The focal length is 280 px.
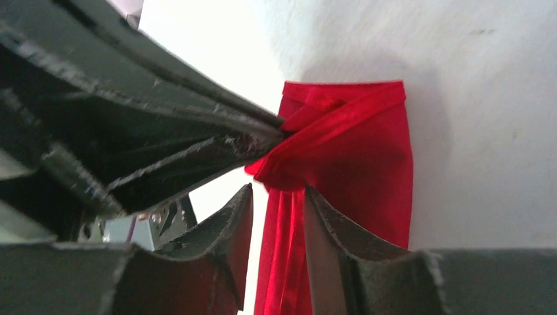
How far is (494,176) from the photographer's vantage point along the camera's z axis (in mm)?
96

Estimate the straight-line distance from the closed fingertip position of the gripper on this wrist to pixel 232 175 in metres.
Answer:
0.092

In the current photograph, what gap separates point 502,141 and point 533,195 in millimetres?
19

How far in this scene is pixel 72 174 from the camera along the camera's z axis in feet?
0.304

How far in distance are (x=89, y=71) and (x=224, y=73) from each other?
0.172 meters

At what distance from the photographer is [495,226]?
0.314ft

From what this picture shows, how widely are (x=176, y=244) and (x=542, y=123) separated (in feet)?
0.372

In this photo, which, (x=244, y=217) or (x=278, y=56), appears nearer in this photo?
(x=244, y=217)

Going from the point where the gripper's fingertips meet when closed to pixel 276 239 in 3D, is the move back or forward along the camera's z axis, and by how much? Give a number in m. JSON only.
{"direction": "forward", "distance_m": 0.019}

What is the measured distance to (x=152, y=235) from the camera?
0.385 metres

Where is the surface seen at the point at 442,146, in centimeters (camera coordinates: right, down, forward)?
(6.2, -0.4, 10.9)

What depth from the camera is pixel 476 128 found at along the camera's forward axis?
0.327 ft

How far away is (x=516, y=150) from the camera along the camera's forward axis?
9.1 centimetres

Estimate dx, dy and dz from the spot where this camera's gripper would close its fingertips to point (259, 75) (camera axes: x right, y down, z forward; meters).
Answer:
(-0.013, -0.076, 0.052)

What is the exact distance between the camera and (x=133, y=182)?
12.0 cm

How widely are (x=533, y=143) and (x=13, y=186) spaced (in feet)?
0.523

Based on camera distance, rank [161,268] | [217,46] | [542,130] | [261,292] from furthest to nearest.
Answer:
[217,46] > [261,292] > [542,130] > [161,268]

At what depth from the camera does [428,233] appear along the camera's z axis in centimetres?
11.3

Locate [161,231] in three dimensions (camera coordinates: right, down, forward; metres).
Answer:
(-0.150, 0.093, 0.357)

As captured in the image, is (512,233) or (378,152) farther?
(378,152)

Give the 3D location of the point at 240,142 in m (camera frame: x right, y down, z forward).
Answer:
(-0.018, -0.007, 0.126)

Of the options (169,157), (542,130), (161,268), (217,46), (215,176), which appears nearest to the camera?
(161,268)

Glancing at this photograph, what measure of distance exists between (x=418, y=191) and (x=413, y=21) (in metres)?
0.071

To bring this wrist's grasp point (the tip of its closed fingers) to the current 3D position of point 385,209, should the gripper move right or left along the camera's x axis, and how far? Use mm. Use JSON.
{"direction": "right", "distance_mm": 46}

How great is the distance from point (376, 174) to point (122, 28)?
111 mm

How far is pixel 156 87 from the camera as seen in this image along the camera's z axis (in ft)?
0.309

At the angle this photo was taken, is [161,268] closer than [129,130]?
Yes
